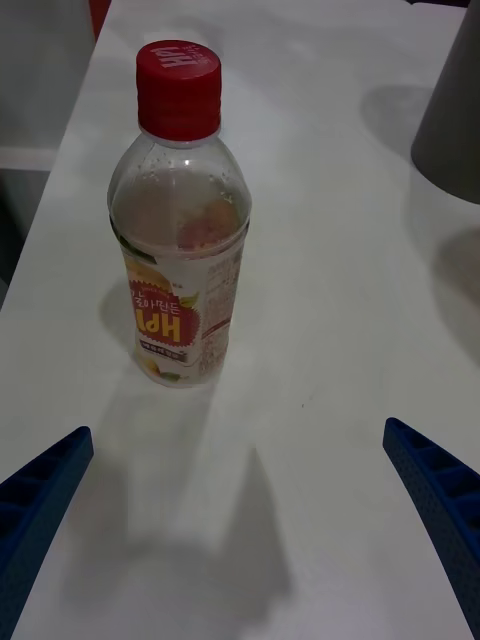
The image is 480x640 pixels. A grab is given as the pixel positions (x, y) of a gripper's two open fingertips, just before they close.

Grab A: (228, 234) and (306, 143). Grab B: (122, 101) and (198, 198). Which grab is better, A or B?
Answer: B

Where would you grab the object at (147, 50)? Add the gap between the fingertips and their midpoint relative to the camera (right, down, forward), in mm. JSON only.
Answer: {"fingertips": [[107, 149], [249, 160]], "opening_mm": 54, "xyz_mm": [-21, -65, 151]}

